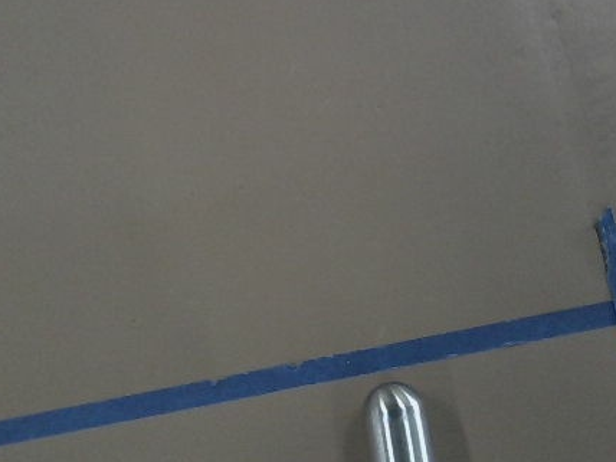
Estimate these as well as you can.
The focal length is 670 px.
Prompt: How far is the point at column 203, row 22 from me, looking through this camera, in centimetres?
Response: About 29.5 cm.

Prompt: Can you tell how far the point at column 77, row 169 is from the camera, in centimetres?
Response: About 28.8 cm.

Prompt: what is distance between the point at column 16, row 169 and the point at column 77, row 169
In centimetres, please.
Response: About 2.7 cm.

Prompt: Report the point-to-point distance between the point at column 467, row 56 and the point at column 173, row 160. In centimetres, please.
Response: About 13.4 cm.

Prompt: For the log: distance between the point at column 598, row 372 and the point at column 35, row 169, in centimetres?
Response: About 24.7 cm.

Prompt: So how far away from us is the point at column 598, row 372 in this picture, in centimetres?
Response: About 26.4 cm.

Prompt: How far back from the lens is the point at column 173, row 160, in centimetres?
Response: About 28.6 cm.

